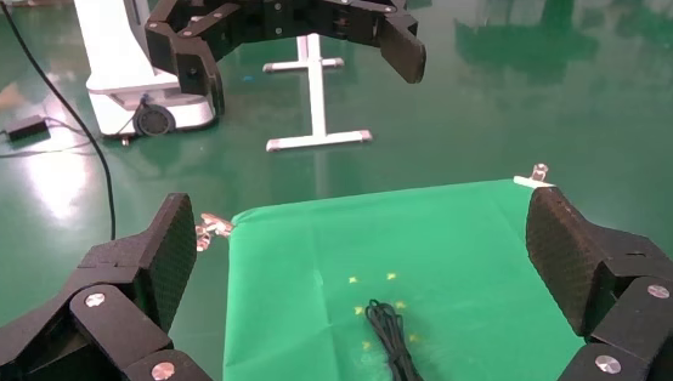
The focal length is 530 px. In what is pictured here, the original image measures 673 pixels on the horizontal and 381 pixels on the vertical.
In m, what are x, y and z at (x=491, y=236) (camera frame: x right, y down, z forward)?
(0.273, 0.080, 0.942)

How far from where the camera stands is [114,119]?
1.893 metres

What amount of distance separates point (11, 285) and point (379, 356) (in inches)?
39.78

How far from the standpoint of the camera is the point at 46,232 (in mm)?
1448

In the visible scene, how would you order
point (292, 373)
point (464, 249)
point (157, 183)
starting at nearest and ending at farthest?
point (292, 373) < point (464, 249) < point (157, 183)

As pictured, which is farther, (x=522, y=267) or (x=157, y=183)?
(x=157, y=183)

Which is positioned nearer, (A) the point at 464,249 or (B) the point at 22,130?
(A) the point at 464,249

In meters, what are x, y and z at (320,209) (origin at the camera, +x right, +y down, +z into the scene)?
(-0.032, 0.036, 1.022)

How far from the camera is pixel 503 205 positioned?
3.346 feet

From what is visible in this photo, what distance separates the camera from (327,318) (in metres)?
0.794

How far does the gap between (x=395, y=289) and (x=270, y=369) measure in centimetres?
23.4

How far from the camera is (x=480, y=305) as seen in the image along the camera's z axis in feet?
2.651

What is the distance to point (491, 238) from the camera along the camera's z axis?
93.8cm

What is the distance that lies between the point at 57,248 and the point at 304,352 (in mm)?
953

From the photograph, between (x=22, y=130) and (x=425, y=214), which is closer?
(x=425, y=214)

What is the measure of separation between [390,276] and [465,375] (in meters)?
0.209

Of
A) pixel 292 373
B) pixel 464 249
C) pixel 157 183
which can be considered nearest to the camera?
pixel 292 373

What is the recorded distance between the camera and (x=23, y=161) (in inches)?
70.08

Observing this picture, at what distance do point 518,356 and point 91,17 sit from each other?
1654 millimetres

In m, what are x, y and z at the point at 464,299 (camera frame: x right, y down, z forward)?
(0.197, 0.167, 0.822)

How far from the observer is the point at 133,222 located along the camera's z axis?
4.615ft

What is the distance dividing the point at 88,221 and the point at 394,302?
1035 millimetres

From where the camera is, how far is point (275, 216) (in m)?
1.005
